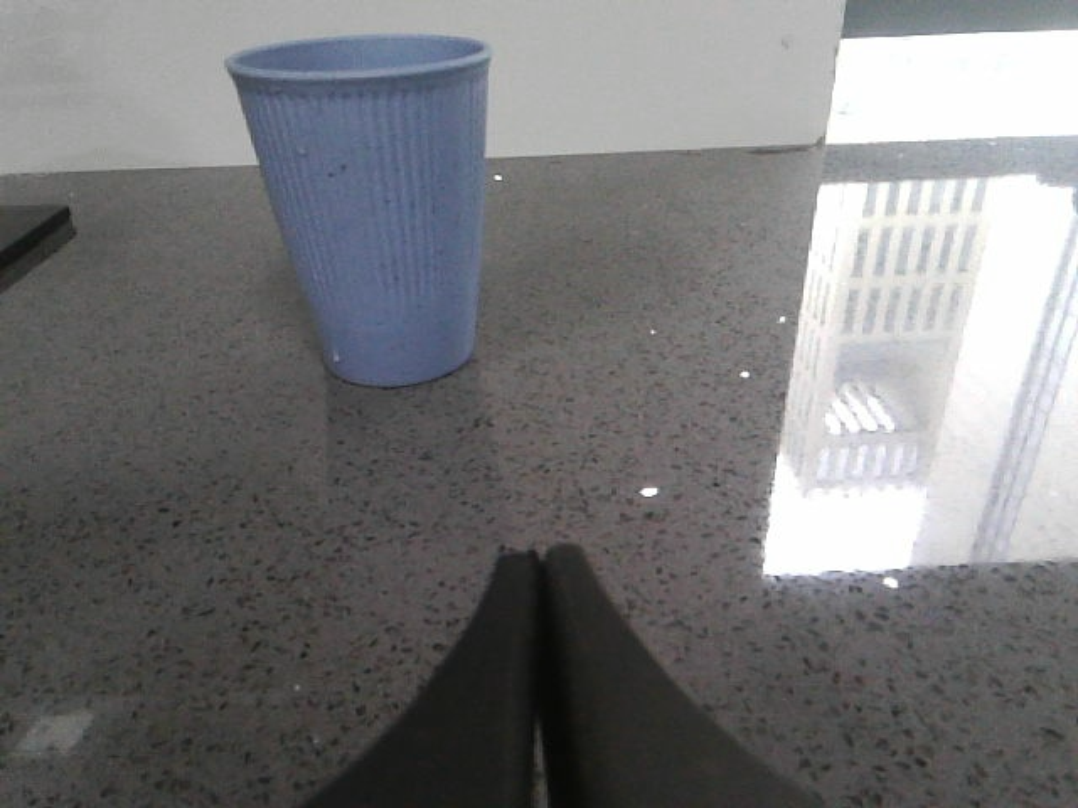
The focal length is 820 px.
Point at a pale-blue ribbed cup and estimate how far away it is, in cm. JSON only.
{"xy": [368, 125], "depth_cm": 23.6}
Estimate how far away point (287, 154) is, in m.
0.245
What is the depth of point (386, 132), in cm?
23.8
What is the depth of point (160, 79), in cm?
52.2
